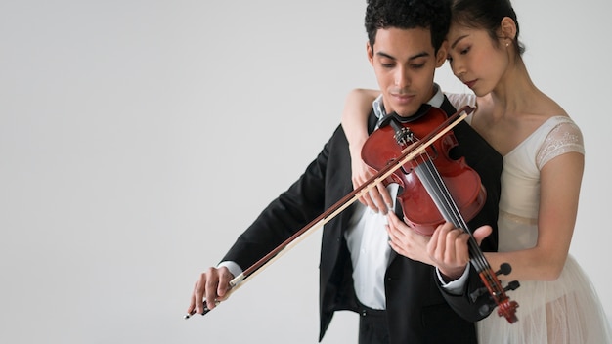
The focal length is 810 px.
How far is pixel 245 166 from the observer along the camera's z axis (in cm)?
311

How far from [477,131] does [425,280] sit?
32 centimetres

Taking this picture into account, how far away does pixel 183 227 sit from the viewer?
10.3 feet

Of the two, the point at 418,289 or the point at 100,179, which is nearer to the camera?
the point at 418,289

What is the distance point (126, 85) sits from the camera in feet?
10.2

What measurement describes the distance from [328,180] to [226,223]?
1511 mm

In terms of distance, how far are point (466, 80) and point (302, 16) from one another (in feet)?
5.57

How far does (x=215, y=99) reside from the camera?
311 cm

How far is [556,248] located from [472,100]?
432mm

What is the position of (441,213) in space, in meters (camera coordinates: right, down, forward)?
(0.22, 0.07, 1.34)

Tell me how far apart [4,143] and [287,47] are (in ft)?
3.82

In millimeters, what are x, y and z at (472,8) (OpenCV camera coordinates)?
(302, -297, 1467)

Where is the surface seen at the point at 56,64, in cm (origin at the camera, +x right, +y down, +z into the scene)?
(-97, -42, 314)

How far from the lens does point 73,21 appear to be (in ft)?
10.2

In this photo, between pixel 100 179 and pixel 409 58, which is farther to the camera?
pixel 100 179

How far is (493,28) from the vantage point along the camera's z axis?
1.49 metres

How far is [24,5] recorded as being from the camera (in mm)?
3129

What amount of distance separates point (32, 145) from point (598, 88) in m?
2.14

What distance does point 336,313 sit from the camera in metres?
3.09

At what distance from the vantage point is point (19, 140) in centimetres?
315

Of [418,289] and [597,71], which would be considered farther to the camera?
[597,71]
